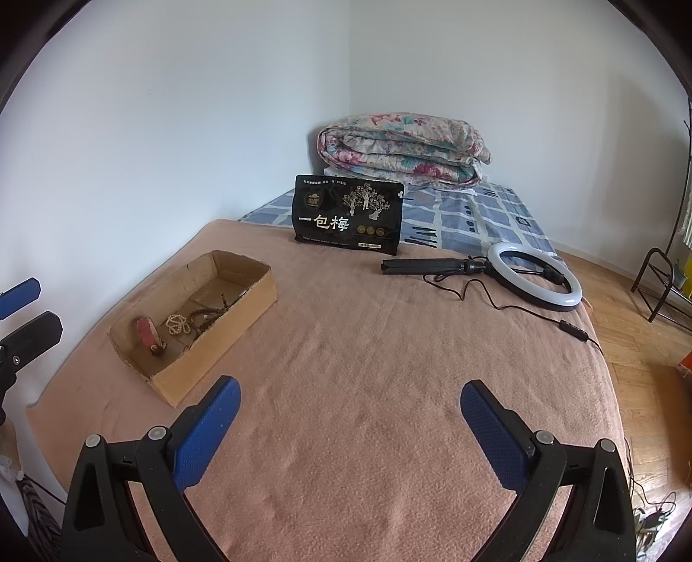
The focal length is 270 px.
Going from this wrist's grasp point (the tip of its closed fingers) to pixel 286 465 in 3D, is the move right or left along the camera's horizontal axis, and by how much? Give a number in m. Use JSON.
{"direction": "left", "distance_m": 0.064}

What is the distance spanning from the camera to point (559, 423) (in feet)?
0.781

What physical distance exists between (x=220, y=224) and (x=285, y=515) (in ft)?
2.324

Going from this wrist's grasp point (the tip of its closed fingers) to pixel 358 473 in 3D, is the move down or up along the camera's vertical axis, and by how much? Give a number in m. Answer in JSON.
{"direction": "down", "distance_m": 0.138}

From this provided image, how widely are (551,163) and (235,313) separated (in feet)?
5.718

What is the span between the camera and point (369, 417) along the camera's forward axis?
0.918ft

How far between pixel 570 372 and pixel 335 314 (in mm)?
397

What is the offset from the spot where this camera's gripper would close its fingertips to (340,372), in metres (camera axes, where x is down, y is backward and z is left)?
(0.055, -0.200, 0.010)

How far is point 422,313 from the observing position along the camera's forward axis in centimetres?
41.6

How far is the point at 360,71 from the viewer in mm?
1139

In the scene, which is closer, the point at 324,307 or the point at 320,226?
the point at 324,307

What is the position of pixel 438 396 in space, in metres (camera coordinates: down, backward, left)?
(0.117, -0.297, -0.110)

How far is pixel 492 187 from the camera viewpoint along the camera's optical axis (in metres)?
1.205

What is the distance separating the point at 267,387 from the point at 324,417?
0.083 m

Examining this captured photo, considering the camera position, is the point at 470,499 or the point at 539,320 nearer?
the point at 470,499

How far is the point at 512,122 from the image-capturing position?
3.394ft

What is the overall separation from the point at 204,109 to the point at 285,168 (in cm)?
47.4

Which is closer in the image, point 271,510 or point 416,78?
point 271,510

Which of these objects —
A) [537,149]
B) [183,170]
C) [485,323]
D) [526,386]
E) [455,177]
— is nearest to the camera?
[526,386]

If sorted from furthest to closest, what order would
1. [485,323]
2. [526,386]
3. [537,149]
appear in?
[537,149], [485,323], [526,386]

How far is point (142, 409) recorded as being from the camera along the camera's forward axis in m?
0.263

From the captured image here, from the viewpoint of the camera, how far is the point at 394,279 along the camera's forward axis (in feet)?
1.599

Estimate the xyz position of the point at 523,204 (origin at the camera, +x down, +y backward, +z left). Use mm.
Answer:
(-454, -1001, -832)

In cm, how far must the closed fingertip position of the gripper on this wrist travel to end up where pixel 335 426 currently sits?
17.6

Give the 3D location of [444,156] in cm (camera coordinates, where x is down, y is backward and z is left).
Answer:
(-59.5, -93.4, -40.1)

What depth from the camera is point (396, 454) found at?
24.3 centimetres

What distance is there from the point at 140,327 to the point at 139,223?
1.091 ft
